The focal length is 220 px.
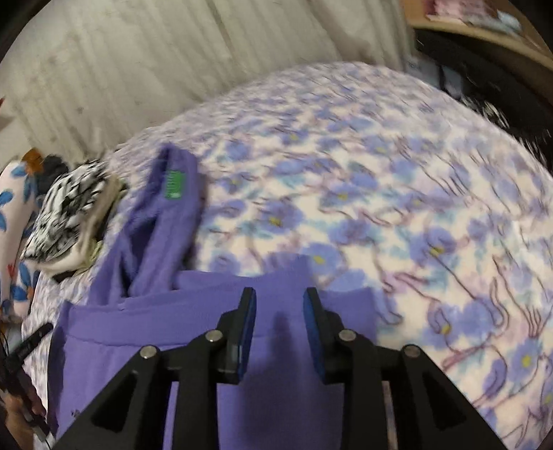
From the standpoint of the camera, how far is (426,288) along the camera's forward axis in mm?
159

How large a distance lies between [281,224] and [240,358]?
0.654ft

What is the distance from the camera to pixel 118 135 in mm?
1018

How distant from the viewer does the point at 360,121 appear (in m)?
0.368

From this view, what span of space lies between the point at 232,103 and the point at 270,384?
0.803 metres

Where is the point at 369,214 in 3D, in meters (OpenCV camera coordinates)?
(0.105, -0.013, 0.235)

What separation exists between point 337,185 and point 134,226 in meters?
0.292

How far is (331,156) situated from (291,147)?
81 millimetres

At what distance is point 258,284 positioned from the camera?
187 millimetres

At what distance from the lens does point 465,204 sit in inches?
7.66

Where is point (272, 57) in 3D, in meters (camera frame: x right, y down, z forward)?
(-0.023, -0.853, 0.880)

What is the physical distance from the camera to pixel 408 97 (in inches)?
15.84

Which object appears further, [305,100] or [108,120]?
[108,120]

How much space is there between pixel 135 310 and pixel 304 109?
0.503 m

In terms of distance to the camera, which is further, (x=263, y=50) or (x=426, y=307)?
(x=263, y=50)

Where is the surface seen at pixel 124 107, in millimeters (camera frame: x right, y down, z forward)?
(-870, -687, 913)

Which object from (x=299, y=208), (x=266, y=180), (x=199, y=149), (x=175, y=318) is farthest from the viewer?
(x=199, y=149)

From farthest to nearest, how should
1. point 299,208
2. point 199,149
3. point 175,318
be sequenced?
point 199,149 → point 299,208 → point 175,318

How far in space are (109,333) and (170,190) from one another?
0.216 meters

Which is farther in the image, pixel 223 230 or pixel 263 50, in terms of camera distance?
pixel 263 50

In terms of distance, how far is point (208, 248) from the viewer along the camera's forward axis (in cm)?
27.0

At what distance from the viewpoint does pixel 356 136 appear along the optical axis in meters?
0.338

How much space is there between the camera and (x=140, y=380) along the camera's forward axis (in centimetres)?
4.8
